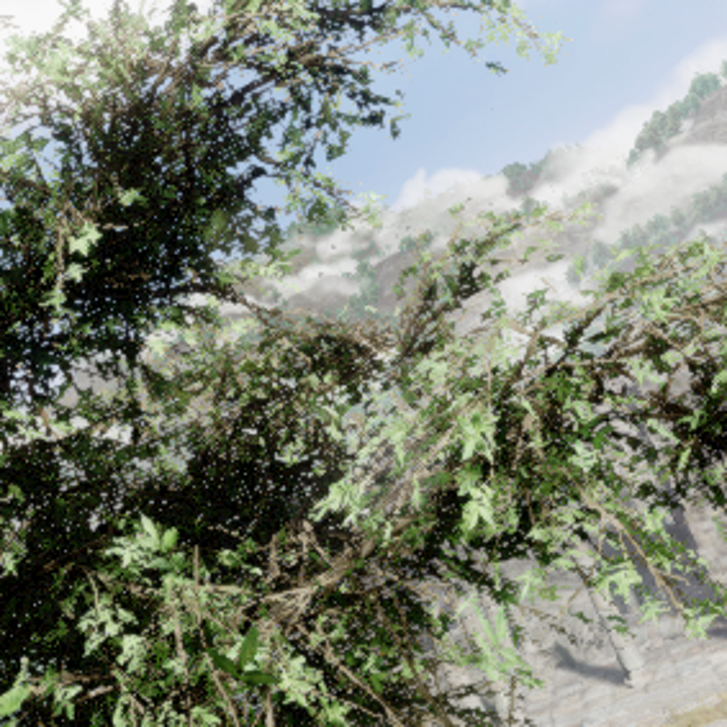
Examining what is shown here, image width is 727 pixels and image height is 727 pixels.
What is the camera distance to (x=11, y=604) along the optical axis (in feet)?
13.9

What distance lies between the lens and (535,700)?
24.1 meters

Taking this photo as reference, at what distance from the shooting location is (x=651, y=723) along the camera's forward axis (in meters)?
18.9

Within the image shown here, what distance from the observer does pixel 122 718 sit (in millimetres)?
3888

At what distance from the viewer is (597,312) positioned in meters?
3.48

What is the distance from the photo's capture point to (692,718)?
61.4ft

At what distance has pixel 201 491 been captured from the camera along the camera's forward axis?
6.61 m

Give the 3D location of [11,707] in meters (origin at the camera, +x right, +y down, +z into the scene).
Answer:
(-0.47, 0.45, 1.07)

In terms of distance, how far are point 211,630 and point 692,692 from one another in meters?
18.9

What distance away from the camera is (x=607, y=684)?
75.7ft

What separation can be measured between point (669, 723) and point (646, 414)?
1716 centimetres

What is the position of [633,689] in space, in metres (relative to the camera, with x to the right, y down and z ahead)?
(6.76, 8.30, 21.85)

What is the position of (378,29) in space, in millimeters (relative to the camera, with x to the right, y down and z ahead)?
(63, -1818, 4424)

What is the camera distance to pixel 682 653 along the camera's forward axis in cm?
2319

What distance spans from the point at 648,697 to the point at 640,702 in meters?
0.25
